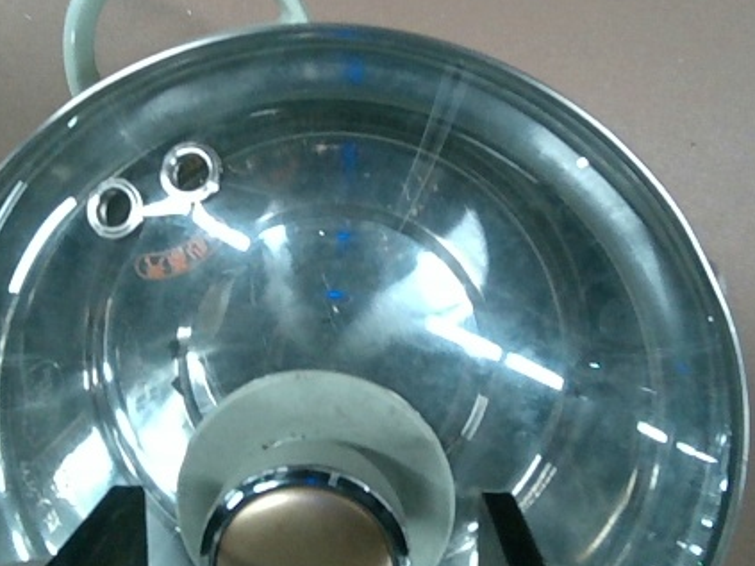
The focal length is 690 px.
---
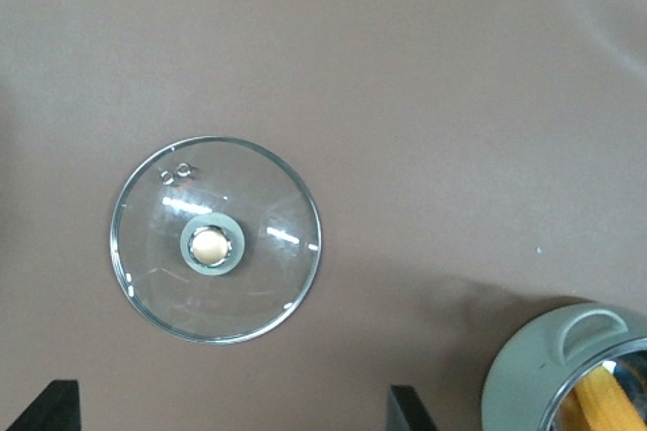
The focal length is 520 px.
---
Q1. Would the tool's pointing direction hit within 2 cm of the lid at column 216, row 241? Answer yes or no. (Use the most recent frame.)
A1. no

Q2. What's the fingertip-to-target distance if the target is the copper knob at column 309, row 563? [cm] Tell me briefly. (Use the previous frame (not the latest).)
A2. 2.0 cm in a straight line.

